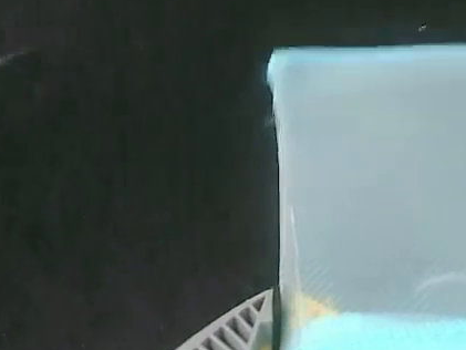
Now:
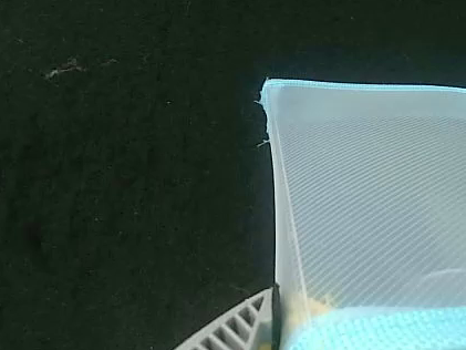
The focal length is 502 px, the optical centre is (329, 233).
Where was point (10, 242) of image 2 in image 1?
[11, 227]
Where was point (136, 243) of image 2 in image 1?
[133, 216]
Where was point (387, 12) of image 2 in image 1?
out of view
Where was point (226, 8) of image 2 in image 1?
out of view
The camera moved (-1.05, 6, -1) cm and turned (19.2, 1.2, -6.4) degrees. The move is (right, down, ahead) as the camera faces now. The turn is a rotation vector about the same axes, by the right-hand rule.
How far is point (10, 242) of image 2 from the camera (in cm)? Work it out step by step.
Same point in image 1: (11, 227)
Lens distortion: small
With the camera's turn undone = (11, 227) rotated by (-19.2, -1.2, 6.4) degrees = (-25, 363)
Disparity in y = 363 - 242 = 121 px
Pixels from centre = 363 - 233 = 130 px
Depth = (focal length · move down - pixels from centre · move ahead) / disparity = (502 · 6 - 130 · (-1)) / 121 = (3012 - (-130)) / 121 = 3142 / 121 = 26.0 cm
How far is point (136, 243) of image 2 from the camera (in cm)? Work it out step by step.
Same point in image 1: (133, 216)
Lens distortion: small
With the camera's turn undone = (133, 216) rotated by (-19.2, -1.2, 6.4) degrees = (106, 365)
Disparity in y = 365 - 243 = 122 px
Pixels from centre = 365 - 233 = 132 px
Depth = (focal length · move down - pixels from centre · move ahead) / disparity = (502 · 6 - 132 · (-1)) / 122 = (3012 - (-132)) / 122 = 3144 / 122 = 25.8 cm
